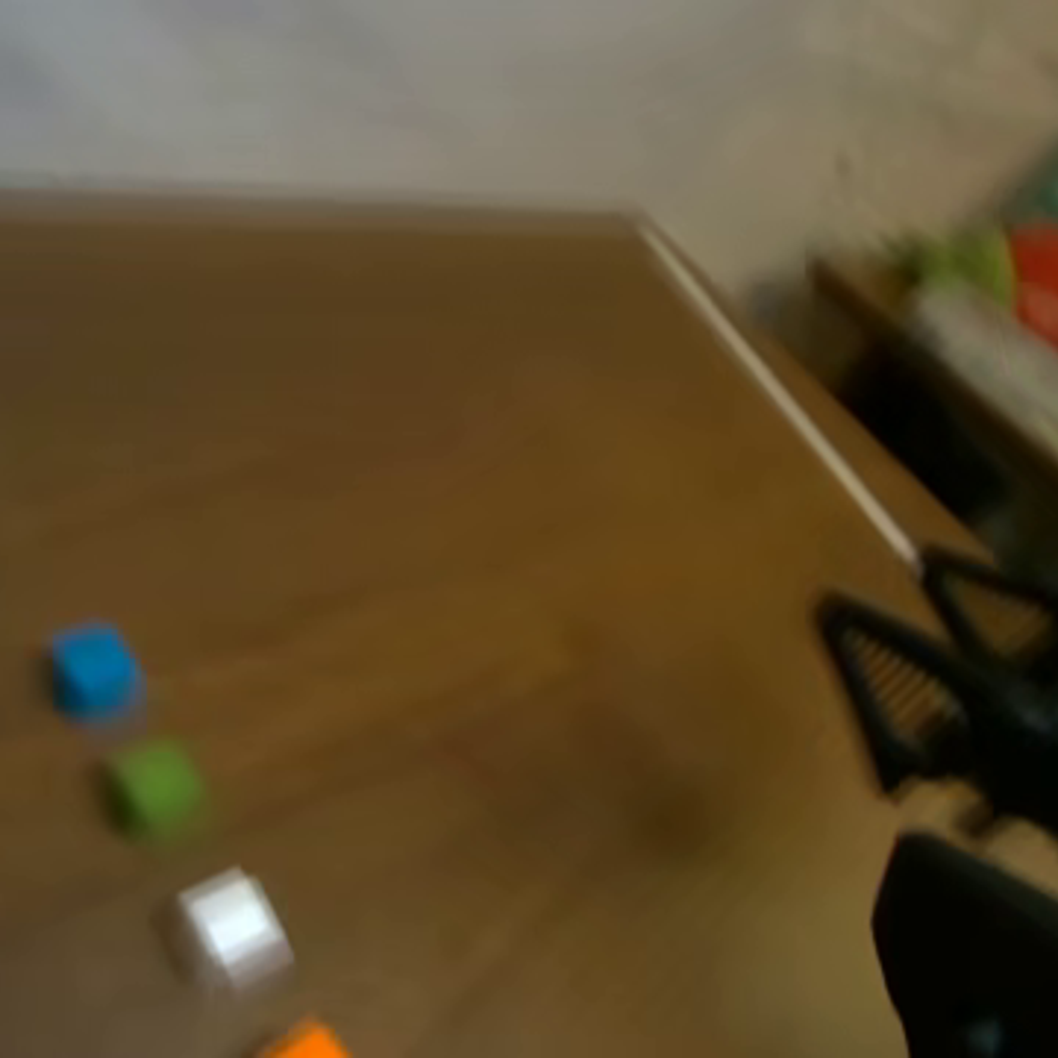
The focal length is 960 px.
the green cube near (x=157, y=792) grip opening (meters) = 0.036
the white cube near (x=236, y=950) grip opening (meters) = 0.037
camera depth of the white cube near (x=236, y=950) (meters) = 0.369
